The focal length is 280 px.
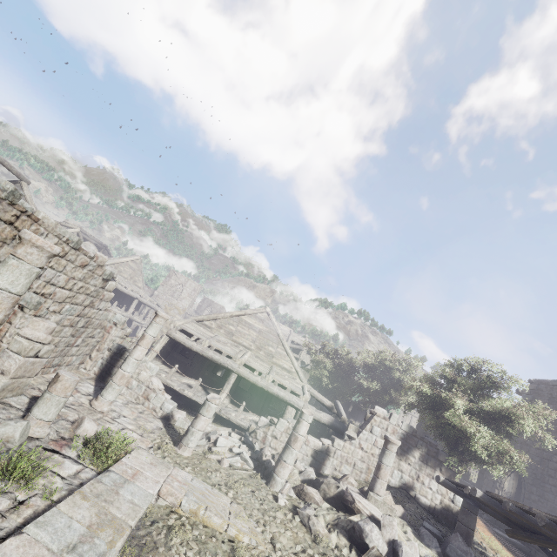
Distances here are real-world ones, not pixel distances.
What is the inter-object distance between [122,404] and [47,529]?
27.0ft

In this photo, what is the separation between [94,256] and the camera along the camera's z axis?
9641 mm

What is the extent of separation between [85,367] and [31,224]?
7.95m

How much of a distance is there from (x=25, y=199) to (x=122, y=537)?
2584 centimetres

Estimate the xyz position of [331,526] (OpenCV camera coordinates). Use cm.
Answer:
(160, 754, 848)

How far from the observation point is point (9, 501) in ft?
15.3

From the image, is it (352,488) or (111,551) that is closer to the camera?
(111,551)

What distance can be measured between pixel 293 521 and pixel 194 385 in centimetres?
956

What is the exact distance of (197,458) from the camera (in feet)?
32.8

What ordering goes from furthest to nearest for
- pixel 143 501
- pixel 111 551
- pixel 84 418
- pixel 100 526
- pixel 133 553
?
pixel 84 418 → pixel 143 501 → pixel 133 553 → pixel 100 526 → pixel 111 551

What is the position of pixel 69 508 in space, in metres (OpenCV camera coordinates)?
(-3.52, 3.87, 4.69)

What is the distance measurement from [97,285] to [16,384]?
3.86 meters

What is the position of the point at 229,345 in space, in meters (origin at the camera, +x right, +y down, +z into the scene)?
(-3.08, 4.16, 17.42)

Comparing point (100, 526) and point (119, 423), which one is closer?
point (100, 526)

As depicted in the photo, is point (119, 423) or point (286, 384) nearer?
point (119, 423)

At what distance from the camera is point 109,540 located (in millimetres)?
4570

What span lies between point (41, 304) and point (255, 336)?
1209cm

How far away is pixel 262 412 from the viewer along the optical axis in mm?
16891

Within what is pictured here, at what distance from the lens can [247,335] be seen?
60.6 feet

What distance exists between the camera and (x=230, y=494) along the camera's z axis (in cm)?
838

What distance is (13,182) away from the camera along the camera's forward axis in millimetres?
21859

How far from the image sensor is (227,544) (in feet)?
21.3

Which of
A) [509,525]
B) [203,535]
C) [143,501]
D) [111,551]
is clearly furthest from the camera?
[509,525]
